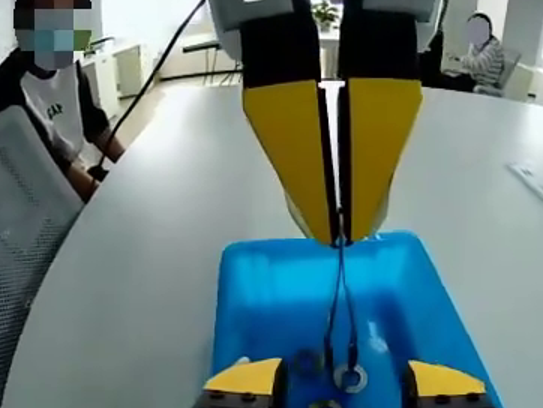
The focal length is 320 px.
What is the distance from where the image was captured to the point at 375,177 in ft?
0.275

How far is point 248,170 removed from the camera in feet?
1.247

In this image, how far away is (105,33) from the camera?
3.700 meters

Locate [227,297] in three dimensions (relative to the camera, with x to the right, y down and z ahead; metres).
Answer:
(-0.025, 0.048, 0.161)

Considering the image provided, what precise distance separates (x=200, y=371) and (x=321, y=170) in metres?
0.155

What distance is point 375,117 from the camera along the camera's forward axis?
0.080 meters

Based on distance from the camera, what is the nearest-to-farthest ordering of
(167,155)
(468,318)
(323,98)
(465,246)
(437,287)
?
(323,98), (437,287), (468,318), (465,246), (167,155)

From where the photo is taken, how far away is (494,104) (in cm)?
67.8

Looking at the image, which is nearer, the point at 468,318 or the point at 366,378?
the point at 366,378

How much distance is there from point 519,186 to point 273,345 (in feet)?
1.212

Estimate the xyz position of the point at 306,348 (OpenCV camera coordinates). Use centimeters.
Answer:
(1.9, 8.9, 18.0)

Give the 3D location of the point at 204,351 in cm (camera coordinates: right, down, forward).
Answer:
(-4.7, 9.3, 18.6)

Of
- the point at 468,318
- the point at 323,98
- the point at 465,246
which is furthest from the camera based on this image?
the point at 465,246

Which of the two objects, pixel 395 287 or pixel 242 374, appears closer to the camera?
pixel 242 374

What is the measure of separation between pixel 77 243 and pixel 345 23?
1.042 feet

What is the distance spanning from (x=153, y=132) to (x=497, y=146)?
591 millimetres

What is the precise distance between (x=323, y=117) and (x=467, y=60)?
231.7cm

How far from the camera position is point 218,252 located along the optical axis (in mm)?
264

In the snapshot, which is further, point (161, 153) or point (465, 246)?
point (161, 153)

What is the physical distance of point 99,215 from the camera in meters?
0.324

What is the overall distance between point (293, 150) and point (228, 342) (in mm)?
104

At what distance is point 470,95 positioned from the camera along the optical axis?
72.8cm

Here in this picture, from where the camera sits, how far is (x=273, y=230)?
0.284 meters
